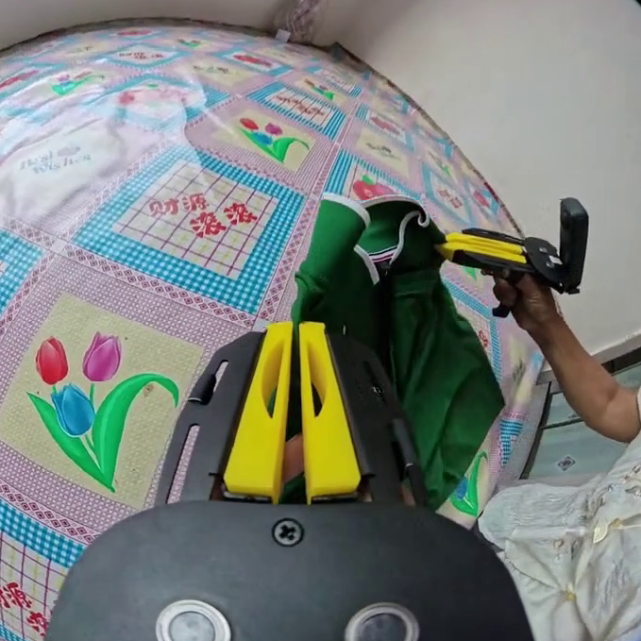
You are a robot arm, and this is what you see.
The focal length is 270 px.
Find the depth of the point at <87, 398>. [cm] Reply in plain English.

The estimated depth of the point at <87, 398> from the camera is 17.7 cm.

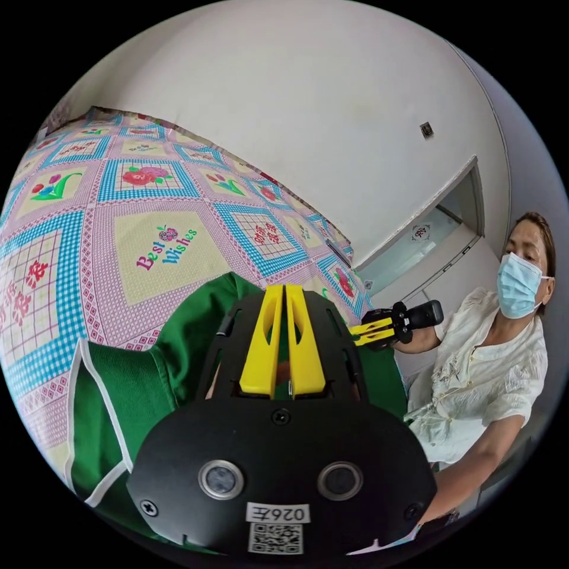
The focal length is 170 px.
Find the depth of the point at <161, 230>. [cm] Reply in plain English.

The estimated depth of the point at <161, 230> from the camera is 23.8 cm.

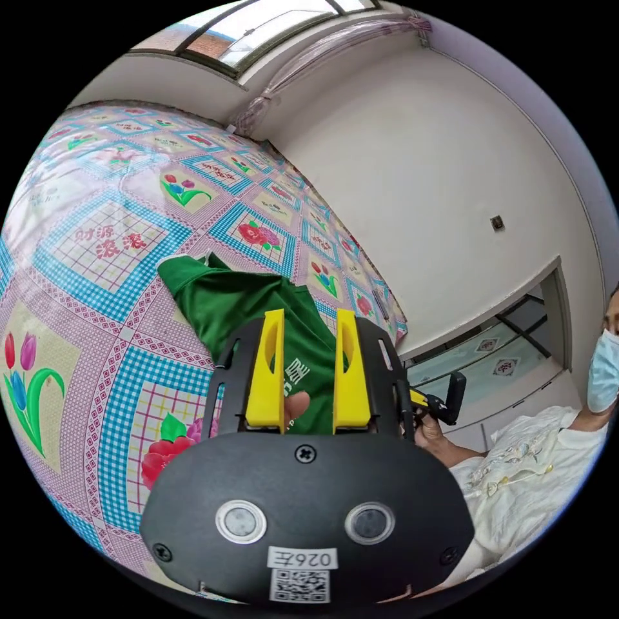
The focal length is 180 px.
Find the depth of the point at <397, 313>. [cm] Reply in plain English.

The estimated depth of the point at <397, 313> from the camera is 125.7 cm.

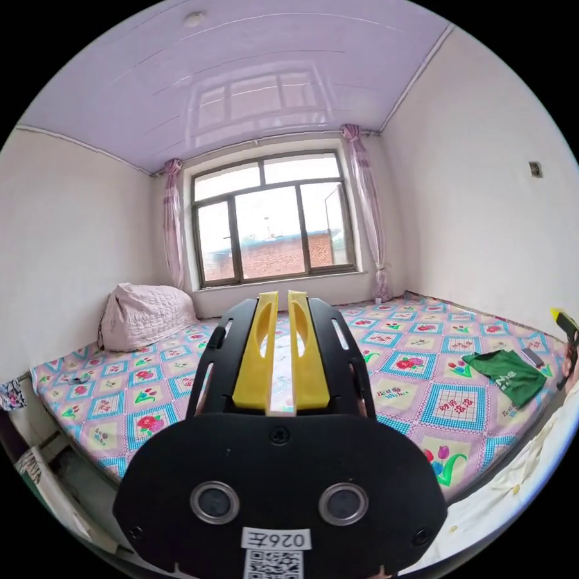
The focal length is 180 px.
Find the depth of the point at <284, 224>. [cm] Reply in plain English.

The estimated depth of the point at <284, 224> from the camera is 250.7 cm.

